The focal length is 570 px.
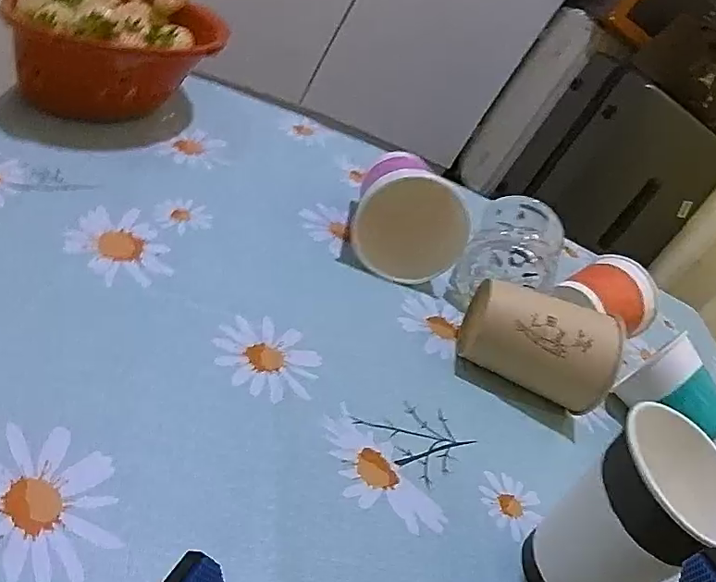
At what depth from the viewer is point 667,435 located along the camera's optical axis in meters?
0.22

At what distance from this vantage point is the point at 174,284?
0.29 m

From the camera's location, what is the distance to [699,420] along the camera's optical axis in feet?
1.11

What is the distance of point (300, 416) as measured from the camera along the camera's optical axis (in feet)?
0.84

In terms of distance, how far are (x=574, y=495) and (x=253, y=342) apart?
16.8 centimetres

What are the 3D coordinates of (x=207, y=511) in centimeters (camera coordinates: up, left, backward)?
(-8.0, 5.9, -19.9)

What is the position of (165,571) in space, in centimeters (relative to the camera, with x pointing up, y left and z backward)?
(-9.2, 7.1, -17.3)

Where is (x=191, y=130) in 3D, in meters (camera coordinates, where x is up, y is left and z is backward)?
(0.127, 0.132, -0.424)

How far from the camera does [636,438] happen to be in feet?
0.68

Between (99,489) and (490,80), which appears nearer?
(99,489)

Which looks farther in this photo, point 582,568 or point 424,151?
point 424,151

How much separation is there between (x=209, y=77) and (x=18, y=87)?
50.77 inches

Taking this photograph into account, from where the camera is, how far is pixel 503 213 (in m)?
0.40

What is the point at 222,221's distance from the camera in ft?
1.15

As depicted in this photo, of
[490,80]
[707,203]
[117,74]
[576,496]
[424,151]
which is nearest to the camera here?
[576,496]

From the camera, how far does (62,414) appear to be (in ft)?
0.66

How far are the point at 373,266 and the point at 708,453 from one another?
232 mm

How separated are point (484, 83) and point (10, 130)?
4.862ft

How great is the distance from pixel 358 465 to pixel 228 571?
0.08 m

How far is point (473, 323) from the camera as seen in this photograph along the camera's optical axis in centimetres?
33.5

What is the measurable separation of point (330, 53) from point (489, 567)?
154.3cm

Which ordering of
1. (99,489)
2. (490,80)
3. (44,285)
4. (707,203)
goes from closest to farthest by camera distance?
(99,489) → (44,285) → (707,203) → (490,80)
